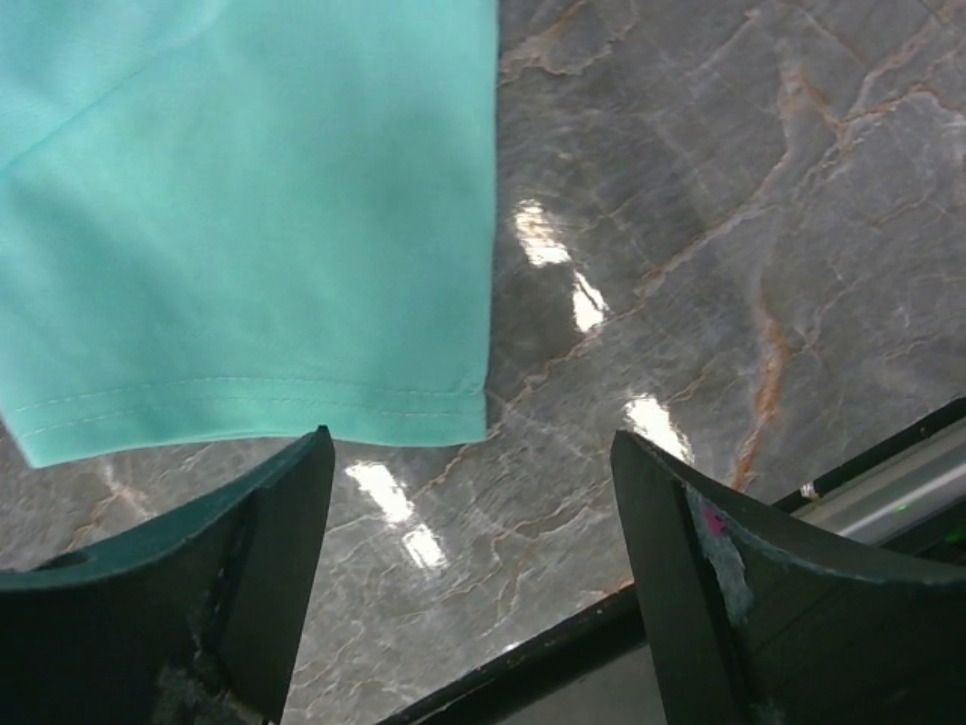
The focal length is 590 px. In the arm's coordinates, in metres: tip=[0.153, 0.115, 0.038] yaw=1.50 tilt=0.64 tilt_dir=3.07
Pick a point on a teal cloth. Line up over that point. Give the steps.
Teal cloth: pixel (249, 185)
Spot straight below the gripper: (472, 419)
Error right in the picture ≈ -0.061 m
Error up in the picture ≈ 0.066 m
Picture right, in the arm's axes = (cos(yaw), sin(yaw)) = (cos(1.50), sin(1.50)) = (0.071, 0.997)
Picture up, in the arm's axes = (-sin(yaw), cos(yaw)) = (-0.997, 0.071)
Move = error right × picture right + error up × picture up = -0.061 × (0.071, 0.997) + 0.066 × (-0.997, 0.071) = (-0.070, -0.056) m
New position = tip + move = (0.153, 0.115) + (-0.070, -0.056) = (0.083, 0.059) m
Length of the move = √((-0.070)² + (-0.056)²) = 0.090 m
Lined up to begin with (within 0.02 m)? 0.090 ≥ 0.02, so no
